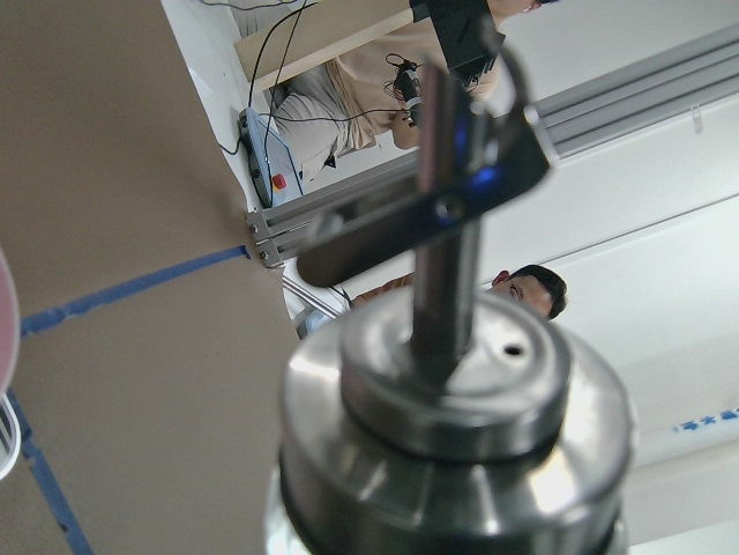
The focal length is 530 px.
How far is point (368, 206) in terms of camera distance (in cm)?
13.6

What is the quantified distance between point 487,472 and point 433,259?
48mm

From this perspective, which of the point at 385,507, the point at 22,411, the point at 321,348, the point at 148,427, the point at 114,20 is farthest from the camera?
the point at 114,20

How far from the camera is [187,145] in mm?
551

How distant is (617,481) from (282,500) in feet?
0.254

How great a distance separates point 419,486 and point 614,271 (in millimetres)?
2587

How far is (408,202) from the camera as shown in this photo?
0.123 metres

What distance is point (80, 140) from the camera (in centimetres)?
38.6

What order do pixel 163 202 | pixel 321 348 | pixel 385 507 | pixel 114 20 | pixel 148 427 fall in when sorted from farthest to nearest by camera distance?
pixel 114 20
pixel 163 202
pixel 148 427
pixel 321 348
pixel 385 507

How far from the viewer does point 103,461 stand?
0.303 m

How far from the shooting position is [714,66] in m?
0.518

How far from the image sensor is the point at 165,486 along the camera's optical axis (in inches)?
13.54

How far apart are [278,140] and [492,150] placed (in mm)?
1114

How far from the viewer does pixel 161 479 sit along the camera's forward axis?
0.341m

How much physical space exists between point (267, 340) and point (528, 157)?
483mm

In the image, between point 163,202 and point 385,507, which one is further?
point 163,202

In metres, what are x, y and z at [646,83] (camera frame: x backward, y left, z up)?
(-0.533, -0.275, 0.192)

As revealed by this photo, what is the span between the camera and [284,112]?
58.26 inches

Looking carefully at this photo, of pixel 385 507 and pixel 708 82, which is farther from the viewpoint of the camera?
pixel 708 82

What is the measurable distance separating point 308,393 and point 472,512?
0.160 feet

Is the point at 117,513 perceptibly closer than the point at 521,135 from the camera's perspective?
No

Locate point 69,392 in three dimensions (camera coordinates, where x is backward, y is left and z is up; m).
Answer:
(-0.297, 0.167, -0.065)

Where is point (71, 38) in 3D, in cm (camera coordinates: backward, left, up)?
(-42.2, 23.8, 18.8)
